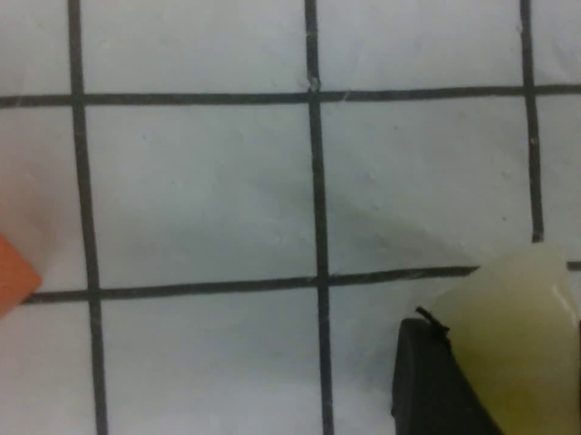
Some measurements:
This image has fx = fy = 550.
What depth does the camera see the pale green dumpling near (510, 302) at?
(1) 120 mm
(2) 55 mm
(1) 120 mm
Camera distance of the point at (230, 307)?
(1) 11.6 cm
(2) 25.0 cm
(1) 11.6 cm
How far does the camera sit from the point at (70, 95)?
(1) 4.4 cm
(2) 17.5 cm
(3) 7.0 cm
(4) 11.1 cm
(4) 11.1 cm
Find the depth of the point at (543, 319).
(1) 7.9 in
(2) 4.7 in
(2) 4.7 in
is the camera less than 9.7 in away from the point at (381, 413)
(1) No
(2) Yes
(2) Yes
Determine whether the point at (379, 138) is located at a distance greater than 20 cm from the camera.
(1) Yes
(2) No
(2) No
